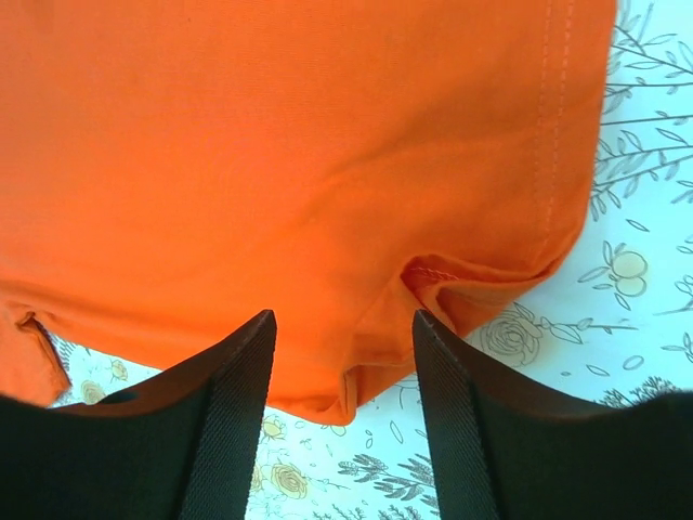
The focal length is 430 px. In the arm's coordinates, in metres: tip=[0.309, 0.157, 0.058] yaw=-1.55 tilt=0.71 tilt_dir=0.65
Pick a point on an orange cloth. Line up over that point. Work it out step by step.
Orange cloth: pixel (342, 167)
Where the gripper would land: (386, 283)
Offset right in the picture: about -0.022 m
Offset up in the picture: about 0.048 m
Picture right, in the arm's axes = (cos(yaw), sin(yaw)) = (cos(-1.55), sin(-1.55)) = (0.021, -1.000)
Picture up, in the arm's axes = (-sin(yaw), cos(yaw)) = (1.000, 0.021)
Move = offset right * picture right + offset up * picture up = -0.022 * (0.021, -1.000) + 0.048 * (1.000, 0.021) = (0.048, 0.023) m
New position = tip + move = (0.309, 0.157) + (0.048, 0.023) = (0.357, 0.180) m
Distance to move = sqrt(0.048^2 + 0.023^2) = 0.053 m
Lined up before the move (within 0.02 m)? 0.053 >= 0.02, so no
